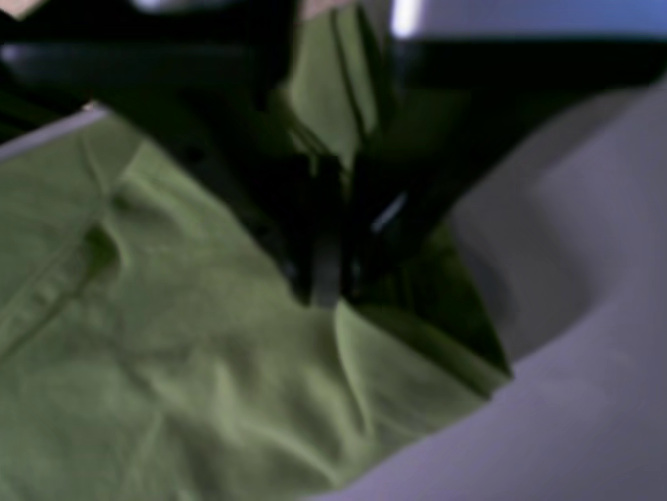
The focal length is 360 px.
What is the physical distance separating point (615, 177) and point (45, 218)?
0.693ft

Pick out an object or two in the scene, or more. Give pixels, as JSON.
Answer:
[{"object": "green cloth", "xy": [310, 348]}]

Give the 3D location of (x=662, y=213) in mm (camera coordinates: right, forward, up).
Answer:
(97, 109, 11)

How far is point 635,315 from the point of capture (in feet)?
0.359

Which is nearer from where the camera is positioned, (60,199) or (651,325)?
(651,325)

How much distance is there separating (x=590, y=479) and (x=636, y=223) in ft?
0.255

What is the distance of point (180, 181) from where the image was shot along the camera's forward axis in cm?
14.3

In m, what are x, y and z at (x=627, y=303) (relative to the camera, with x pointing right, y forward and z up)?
(0.087, 0.110, -0.016)

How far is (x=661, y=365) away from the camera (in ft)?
0.354

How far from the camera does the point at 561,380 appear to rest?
11.3 centimetres

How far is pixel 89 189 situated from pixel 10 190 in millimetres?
35

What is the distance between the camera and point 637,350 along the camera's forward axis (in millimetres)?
109

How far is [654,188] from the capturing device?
110 millimetres

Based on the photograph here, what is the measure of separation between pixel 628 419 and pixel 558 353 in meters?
0.026

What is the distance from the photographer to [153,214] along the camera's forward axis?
14.5 cm

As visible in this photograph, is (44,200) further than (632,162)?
Yes

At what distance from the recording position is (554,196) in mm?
116
